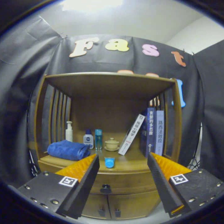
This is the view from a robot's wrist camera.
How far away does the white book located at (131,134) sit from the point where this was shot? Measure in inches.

I'd say 18.9in.

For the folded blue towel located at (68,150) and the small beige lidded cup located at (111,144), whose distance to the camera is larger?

I think the small beige lidded cup.

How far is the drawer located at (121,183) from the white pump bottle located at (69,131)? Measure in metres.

0.426m or so.

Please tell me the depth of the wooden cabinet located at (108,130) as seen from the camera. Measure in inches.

Approximately 25.7in.

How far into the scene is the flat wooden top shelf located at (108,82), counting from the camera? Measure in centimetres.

43.5cm from the camera.

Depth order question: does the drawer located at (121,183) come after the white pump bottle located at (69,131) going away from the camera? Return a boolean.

False

